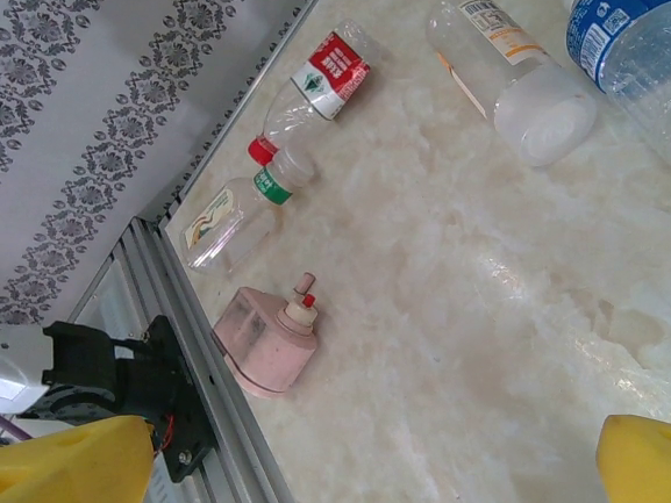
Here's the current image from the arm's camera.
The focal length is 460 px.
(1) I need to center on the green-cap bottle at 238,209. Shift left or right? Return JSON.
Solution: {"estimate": "left"}
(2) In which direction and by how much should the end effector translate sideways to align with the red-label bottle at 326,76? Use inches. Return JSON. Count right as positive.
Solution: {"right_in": -1.7}
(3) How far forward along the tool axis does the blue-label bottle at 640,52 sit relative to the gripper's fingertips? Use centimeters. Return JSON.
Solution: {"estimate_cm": 21.2}
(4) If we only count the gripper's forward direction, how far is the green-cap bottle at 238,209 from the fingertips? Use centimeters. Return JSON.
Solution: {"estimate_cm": 36.6}
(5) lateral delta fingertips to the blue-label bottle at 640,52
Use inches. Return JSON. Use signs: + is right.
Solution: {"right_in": 5.9}
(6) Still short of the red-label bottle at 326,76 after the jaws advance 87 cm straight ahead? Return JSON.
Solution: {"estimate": false}
